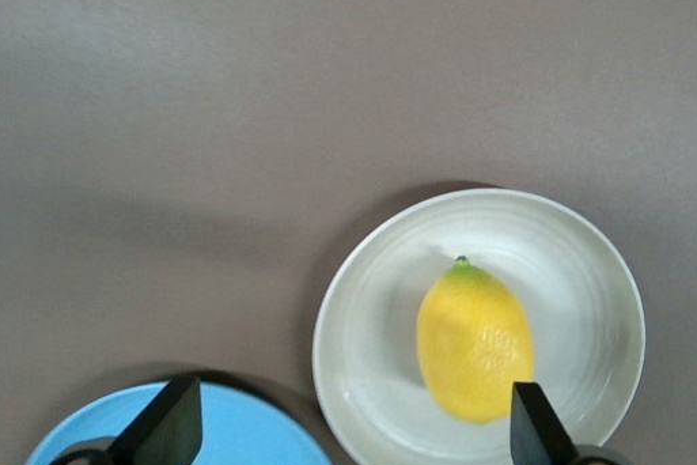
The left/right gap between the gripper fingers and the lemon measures 0.054 m right.
